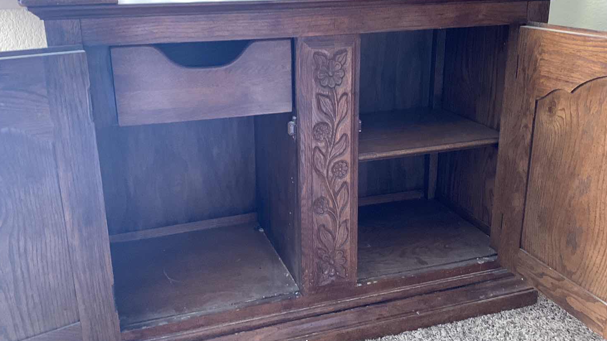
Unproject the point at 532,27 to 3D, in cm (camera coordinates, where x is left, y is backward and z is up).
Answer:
(-43, -110, 27)

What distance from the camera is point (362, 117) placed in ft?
4.73

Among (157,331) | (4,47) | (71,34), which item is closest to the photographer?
(71,34)

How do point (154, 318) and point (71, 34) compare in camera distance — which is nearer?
point (71, 34)

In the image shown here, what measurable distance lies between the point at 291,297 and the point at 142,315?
0.28 metres

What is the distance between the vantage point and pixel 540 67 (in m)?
1.08

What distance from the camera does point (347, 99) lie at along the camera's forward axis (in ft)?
3.44

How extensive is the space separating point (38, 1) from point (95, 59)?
0.28 metres

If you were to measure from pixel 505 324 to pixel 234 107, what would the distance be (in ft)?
2.35

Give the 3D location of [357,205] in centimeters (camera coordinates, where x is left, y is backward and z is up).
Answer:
(-10, -113, -7)

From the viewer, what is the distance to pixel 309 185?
108 centimetres

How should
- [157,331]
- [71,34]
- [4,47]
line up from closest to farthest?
[71,34] → [157,331] → [4,47]

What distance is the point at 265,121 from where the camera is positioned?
1.26 meters

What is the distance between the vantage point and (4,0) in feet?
4.11

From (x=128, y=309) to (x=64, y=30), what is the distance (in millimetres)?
531

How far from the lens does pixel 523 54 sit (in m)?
1.12

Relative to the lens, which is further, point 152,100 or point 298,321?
point 298,321

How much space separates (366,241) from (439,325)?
253mm

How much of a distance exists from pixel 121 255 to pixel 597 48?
1.05 meters

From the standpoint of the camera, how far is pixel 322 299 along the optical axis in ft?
3.83

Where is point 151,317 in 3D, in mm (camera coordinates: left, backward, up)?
(281, -1086, -271)

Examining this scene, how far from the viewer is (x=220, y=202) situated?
4.80 ft

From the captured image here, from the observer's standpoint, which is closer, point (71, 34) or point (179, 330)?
point (71, 34)
